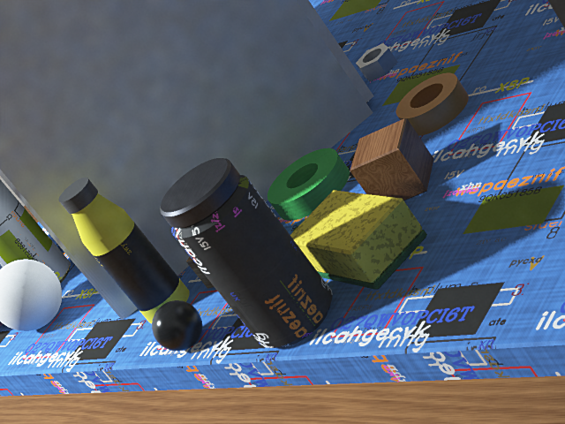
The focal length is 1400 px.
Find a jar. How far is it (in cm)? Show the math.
Location: (246, 253)
Edge pixels: (186, 174), (307, 336)
Size in pixels = √((307 - 186)² + (336 - 174)²) = 202 px
Actual size ≈ 14.5 cm
Depth = focal length × actual size / size in pixels = 1400 × 14.5 / 202 = 100.5 cm
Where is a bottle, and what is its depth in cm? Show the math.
Location: (123, 249)
Edge pixels: (101, 264), (141, 232)
Size in pixels = √((141 - 101)² + (264 - 232)²) = 51 px
Actual size ≈ 4.2 cm
Depth = focal length × actual size / size in pixels = 1400 × 4.2 / 51 = 115.3 cm
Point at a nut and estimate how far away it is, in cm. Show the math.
Location: (376, 62)
Edge pixels: (362, 72), (391, 52)
Size in pixels = √((391 - 362)² + (72 - 52)²) = 35 px
Actual size ≈ 3.3 cm
Depth = focal length × actual size / size in pixels = 1400 × 3.3 / 35 = 132.0 cm
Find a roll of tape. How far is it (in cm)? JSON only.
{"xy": [307, 184], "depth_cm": 116.9}
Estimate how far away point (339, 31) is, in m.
1.468
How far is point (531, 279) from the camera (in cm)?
90.3
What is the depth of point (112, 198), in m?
1.189
